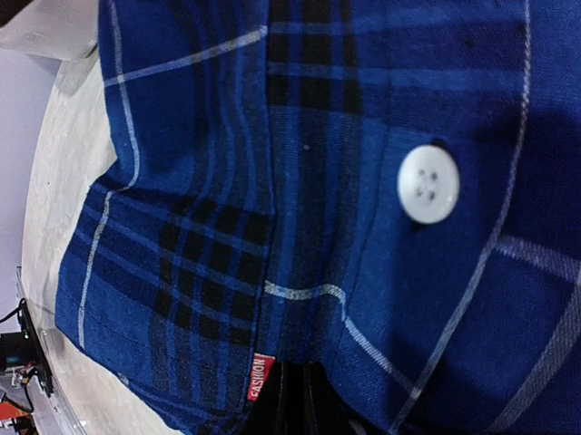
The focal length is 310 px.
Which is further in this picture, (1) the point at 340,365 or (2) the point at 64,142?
(2) the point at 64,142

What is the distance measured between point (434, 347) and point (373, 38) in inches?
3.16

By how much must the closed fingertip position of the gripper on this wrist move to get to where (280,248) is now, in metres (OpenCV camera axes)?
(-0.005, -0.042, 0.007)

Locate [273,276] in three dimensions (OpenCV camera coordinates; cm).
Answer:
(-0.6, 2.0, 10.0)

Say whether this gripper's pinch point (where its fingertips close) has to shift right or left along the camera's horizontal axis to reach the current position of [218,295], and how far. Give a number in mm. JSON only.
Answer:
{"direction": "left", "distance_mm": 27}

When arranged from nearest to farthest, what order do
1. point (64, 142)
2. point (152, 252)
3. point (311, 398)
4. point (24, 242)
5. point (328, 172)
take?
1. point (311, 398)
2. point (328, 172)
3. point (152, 252)
4. point (64, 142)
5. point (24, 242)

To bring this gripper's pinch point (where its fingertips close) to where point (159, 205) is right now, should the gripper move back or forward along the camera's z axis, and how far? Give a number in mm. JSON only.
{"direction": "forward", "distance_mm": 25}

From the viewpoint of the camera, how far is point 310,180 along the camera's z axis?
0.094m

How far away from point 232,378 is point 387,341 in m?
0.059

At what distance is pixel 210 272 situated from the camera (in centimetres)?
10.6

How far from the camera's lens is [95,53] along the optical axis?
0.284m

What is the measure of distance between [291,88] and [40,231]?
460 millimetres

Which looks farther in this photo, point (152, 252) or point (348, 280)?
point (152, 252)

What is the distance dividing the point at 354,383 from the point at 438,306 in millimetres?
35

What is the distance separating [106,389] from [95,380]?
0.025 metres

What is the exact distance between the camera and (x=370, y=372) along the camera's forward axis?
7.6 cm

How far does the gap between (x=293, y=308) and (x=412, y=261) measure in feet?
0.144

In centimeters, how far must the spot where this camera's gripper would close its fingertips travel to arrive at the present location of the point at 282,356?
0.8

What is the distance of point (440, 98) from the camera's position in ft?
0.208

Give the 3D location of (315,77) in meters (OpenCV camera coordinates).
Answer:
(0.007, -0.042, 0.087)

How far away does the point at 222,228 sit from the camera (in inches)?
4.22

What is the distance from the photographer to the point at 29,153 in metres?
0.455

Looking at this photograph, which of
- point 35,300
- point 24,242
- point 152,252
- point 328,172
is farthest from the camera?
point 24,242

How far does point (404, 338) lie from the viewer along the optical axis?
69mm

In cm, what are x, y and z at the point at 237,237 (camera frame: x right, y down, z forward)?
(-1.9, 0.7, 10.5)

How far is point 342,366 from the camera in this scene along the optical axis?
0.277ft

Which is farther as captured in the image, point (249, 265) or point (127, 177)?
point (127, 177)
